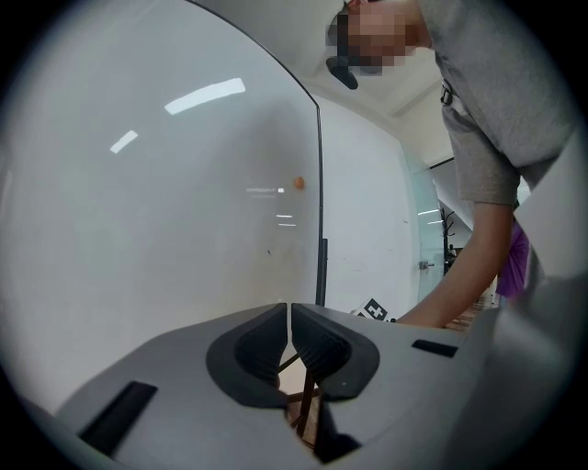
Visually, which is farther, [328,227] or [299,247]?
[328,227]

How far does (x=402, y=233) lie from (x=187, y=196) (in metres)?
1.44

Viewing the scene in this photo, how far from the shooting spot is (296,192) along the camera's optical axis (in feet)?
1.04

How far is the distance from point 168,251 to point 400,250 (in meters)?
1.40

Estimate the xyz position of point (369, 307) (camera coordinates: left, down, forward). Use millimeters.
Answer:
(-162, 155, 255)

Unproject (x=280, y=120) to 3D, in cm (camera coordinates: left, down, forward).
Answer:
(3.2, -27.6, 27.8)

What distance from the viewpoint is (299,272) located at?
1.043 ft

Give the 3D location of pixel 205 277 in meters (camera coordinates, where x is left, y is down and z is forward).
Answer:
(0.113, 0.055, 0.155)

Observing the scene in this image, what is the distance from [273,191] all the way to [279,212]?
43 mm

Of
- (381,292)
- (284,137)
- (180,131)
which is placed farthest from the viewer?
(381,292)

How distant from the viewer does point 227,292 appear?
0.18 m

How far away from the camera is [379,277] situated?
0.92 meters

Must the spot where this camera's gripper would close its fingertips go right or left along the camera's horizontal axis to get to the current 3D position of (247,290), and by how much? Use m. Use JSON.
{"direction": "left", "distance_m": 0.081}

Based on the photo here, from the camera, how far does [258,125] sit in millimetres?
227

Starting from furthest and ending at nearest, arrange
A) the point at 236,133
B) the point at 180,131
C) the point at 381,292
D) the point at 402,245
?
the point at 402,245, the point at 381,292, the point at 236,133, the point at 180,131

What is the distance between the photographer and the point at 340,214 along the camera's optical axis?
0.84 metres

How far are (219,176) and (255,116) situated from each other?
0.541ft

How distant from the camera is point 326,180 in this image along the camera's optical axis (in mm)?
836

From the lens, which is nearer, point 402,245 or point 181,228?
point 181,228

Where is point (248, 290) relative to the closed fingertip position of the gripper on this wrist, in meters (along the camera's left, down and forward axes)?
(0.080, 0.036, 0.096)

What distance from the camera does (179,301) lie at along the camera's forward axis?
126 millimetres

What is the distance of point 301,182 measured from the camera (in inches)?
12.92

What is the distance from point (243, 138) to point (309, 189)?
21.2 centimetres

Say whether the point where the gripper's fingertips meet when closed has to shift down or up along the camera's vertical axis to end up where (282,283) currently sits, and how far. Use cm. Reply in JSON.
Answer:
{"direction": "down", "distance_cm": 4.5}

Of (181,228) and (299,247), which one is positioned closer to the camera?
(181,228)

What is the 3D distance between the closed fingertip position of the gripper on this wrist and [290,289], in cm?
19.2

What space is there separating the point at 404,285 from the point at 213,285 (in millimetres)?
1461
